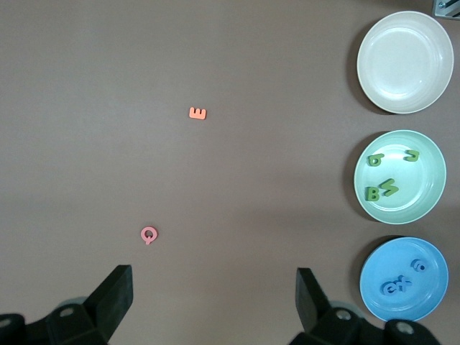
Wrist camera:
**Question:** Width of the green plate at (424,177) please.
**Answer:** 19.7 cm

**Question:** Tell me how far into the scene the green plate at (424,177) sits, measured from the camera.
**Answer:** 59.5 cm

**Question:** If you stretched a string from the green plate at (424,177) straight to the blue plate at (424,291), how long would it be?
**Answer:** 26.2 cm

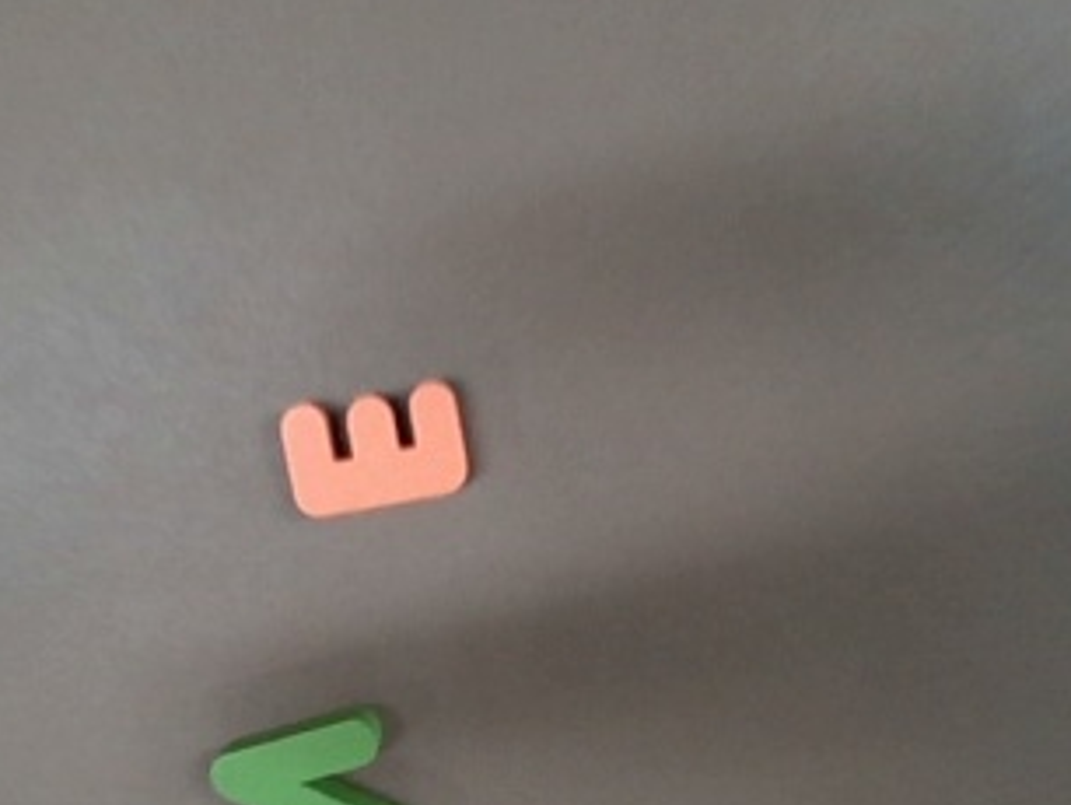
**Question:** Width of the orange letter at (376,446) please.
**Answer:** 2.1 cm

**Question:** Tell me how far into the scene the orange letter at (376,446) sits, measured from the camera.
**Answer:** 24.3 cm

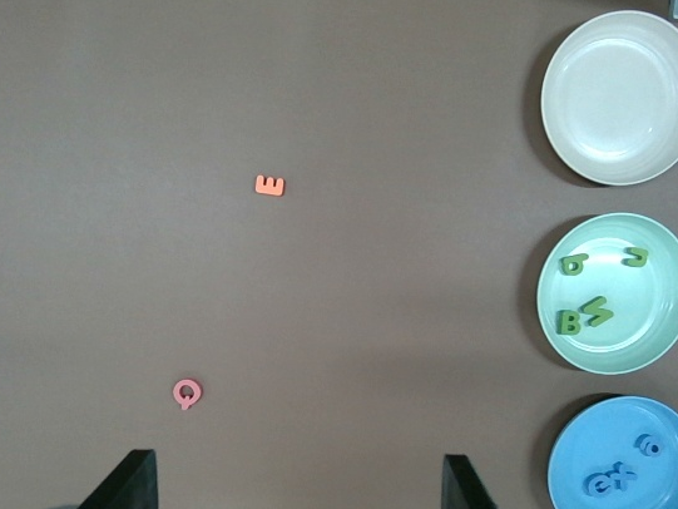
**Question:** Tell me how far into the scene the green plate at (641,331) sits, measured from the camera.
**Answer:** 61.2 cm

